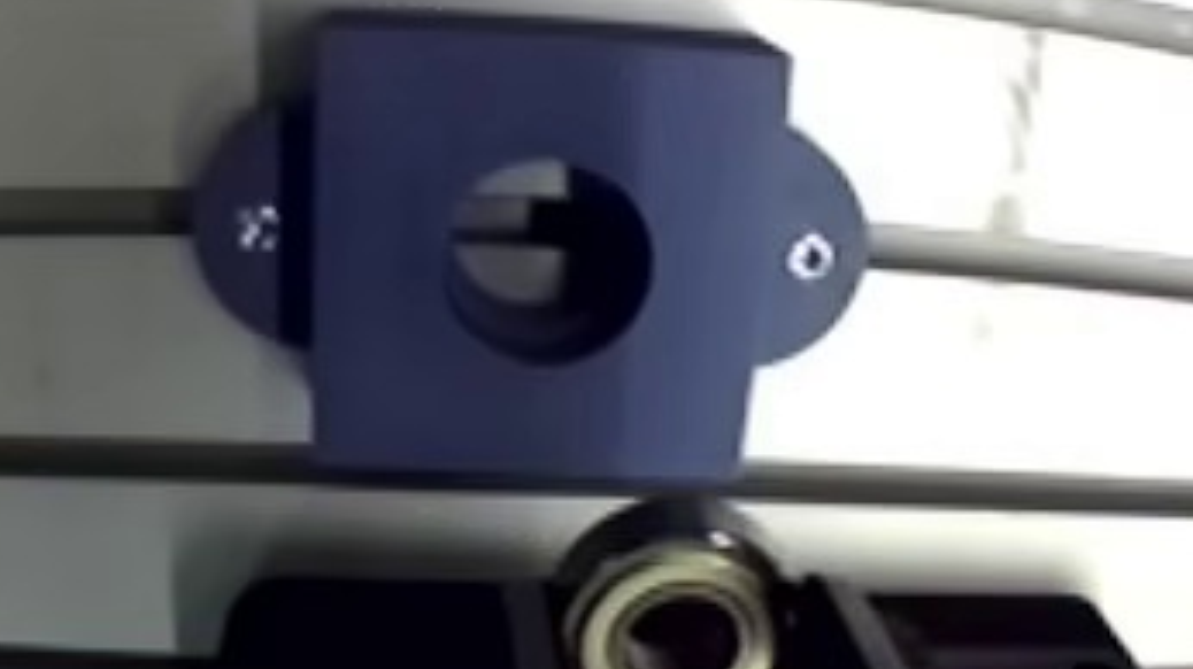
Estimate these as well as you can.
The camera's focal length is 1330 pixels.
If objects are stored in an array ordered by image column, with index 0 at the left, which gets the last index: the blue housing or the bearing?
The bearing.

Would lifting the blue housing straight up in the picture leave it on the left side of the image?
Yes.

If you crop this photo a little at a time from the bottom edge, which of the round bore or the bearing gets cut off first?
The bearing.

